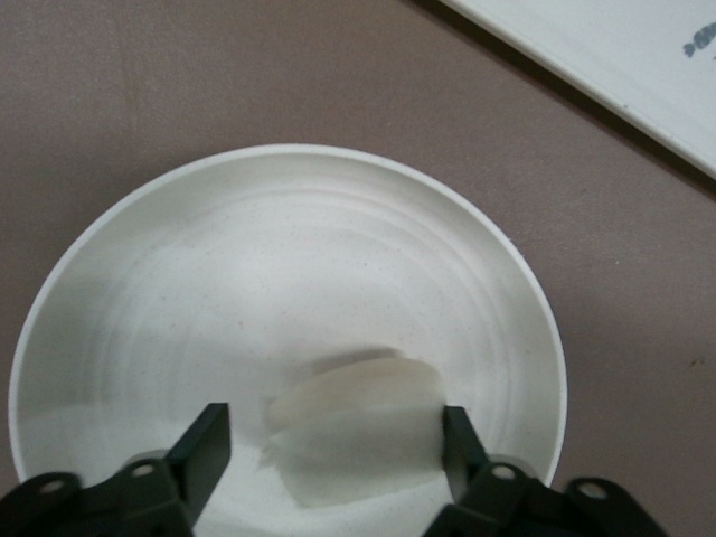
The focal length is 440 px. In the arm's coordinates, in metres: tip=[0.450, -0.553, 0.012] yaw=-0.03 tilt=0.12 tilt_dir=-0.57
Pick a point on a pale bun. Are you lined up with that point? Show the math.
Pale bun: at (352, 414)
Where the gripper would land: (334, 437)
Error right in the image ≈ 0.005 m
Error up in the image ≈ 0.020 m
Image right, in the arm's axes = (cos(yaw), sin(yaw)) = (cos(-0.03), sin(-0.03)) = (1.000, -0.030)
Image up, in the arm's axes = (-sin(yaw), cos(yaw)) = (0.030, 1.000)
Move = error right × image right + error up × image up = 0.005 × (1.000, -0.030) + 0.020 × (0.030, 1.000) = (0.006, 0.020) m
Goal = tip + move = (0.450, -0.553) + (0.006, 0.020) = (0.456, -0.533) m
Length of the move = √(0.006² + 0.020²) = 0.021 m
Lined up (within 0.02 m)? 0.021 ≥ 0.02, so no
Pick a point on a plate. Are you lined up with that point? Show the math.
Plate: at (280, 256)
Where the gripper would land: (334, 437)
Error right in the image ≈ -0.018 m
Error up in the image ≈ 0.068 m
Image right, in the arm's axes = (cos(yaw), sin(yaw)) = (cos(-0.03), sin(-0.03)) = (1.000, -0.030)
Image up, in the arm's axes = (-sin(yaw), cos(yaw)) = (0.030, 1.000)
Move = error right × image right + error up × image up = -0.018 × (1.000, -0.030) + 0.068 × (0.030, 1.000) = (-0.016, 0.069) m
Goal = tip + move = (0.450, -0.553) + (-0.016, 0.069) = (0.434, -0.484) m
Length of the move = √((-0.016)² + 0.069²) = 0.071 m
Lined up (within 0.02 m)? 0.071 ≥ 0.02, so no
